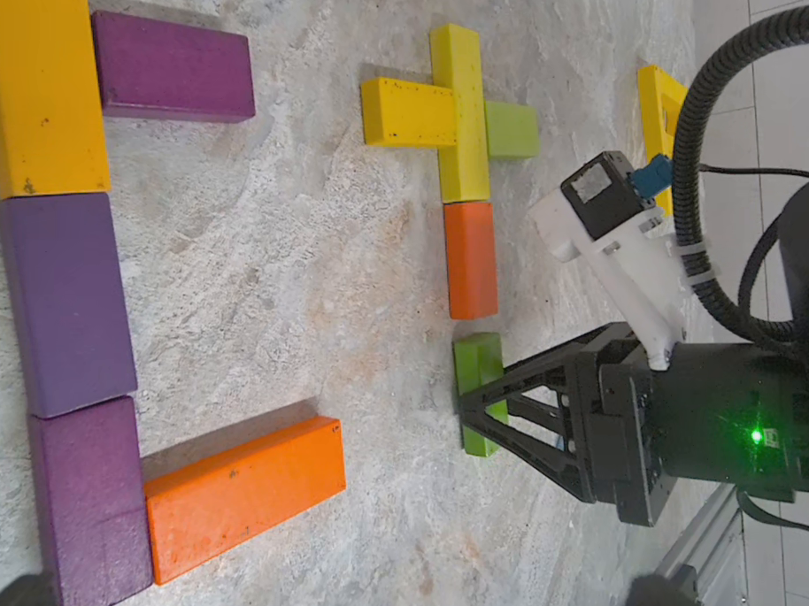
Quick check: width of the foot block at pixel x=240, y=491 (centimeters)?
Approx. 3.2 cm
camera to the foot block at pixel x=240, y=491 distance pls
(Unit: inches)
Approx. 8.4 in
